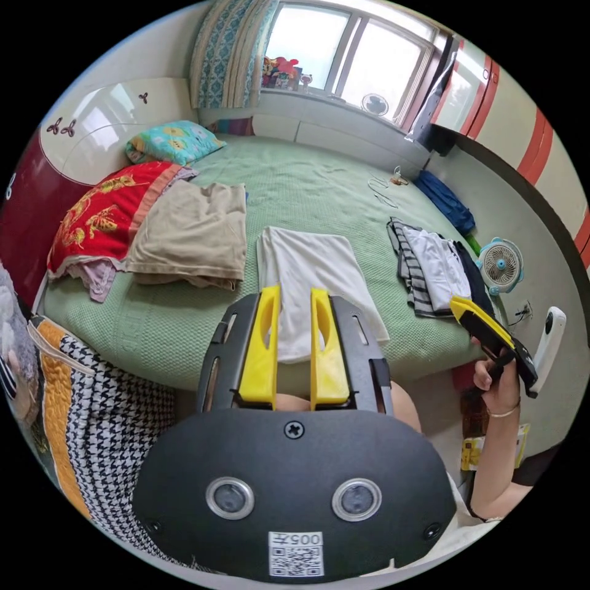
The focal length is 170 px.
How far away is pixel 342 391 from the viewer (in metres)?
0.07

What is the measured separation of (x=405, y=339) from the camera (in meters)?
0.42

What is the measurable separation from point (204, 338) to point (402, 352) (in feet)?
1.62

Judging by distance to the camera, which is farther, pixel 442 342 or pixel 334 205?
pixel 334 205

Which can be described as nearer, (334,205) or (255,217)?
(255,217)

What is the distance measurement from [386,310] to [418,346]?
150 mm

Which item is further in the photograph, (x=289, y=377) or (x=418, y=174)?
(x=418, y=174)

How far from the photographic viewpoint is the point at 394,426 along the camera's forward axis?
0.05m

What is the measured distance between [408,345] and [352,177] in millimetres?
1109

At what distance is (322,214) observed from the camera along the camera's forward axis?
0.60 meters

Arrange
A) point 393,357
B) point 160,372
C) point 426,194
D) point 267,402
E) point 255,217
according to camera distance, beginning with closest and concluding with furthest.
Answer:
point 267,402
point 160,372
point 393,357
point 255,217
point 426,194

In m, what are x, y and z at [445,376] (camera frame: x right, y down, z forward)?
(1.216, 0.637, 1.029)

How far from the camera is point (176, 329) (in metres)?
0.32

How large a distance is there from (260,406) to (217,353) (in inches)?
1.25

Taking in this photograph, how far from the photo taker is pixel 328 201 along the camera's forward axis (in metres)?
0.67

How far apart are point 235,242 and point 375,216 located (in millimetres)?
646

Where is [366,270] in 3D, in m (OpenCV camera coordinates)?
(0.216, -0.090, 0.517)

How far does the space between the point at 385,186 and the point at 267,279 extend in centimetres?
126.5

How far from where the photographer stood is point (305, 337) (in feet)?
1.23

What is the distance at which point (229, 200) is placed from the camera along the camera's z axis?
18.67 inches

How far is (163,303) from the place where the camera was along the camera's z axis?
1.100ft

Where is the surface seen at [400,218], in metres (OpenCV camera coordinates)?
(0.545, -0.428, 0.768)

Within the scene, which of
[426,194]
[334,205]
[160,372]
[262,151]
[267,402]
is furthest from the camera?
[426,194]
